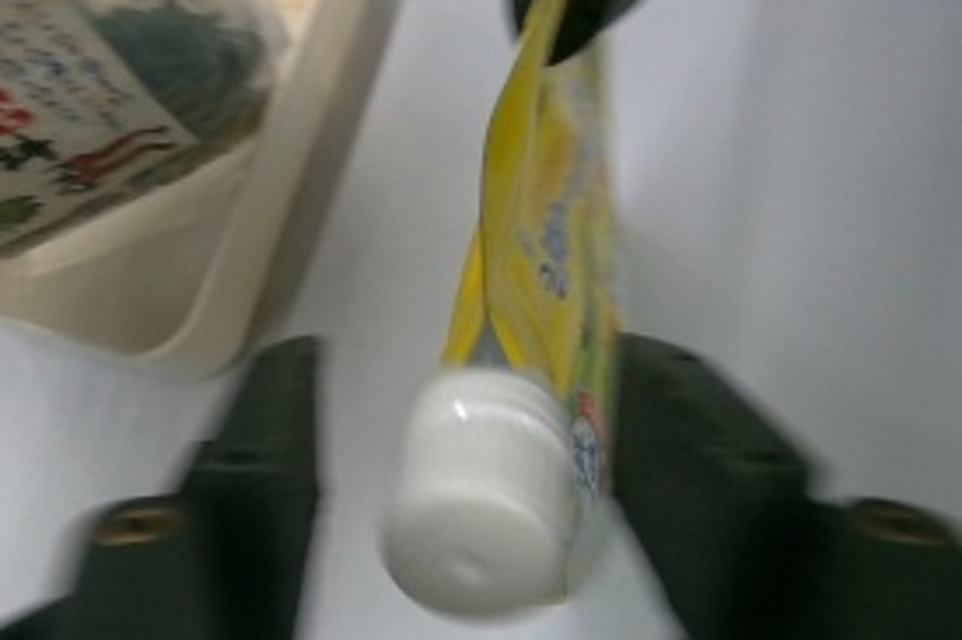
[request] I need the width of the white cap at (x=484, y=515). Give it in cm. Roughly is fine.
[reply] 2
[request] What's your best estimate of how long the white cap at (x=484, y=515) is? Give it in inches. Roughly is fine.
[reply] 1
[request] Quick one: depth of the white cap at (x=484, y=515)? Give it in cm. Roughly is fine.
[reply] 7
